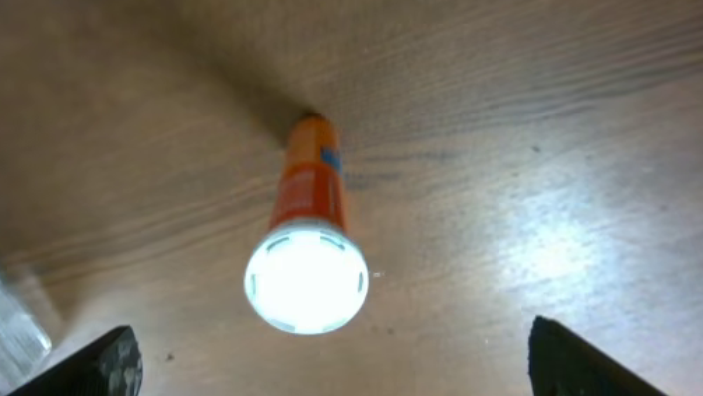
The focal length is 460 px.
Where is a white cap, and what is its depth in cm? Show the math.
Position in the image: (306, 270)
Edges: (255, 253), (360, 306)
Size in pixels = sqrt((360 - 255)^2 + (306 - 253)^2) = 118 px
Real size: about 3.3 cm
Distance from the camera = focal length * real size / size in pixels = 460 * 3.3 / 118 = 12.9 cm
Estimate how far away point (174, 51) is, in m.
0.234
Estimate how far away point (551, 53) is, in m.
0.234
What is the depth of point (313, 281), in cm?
12.5
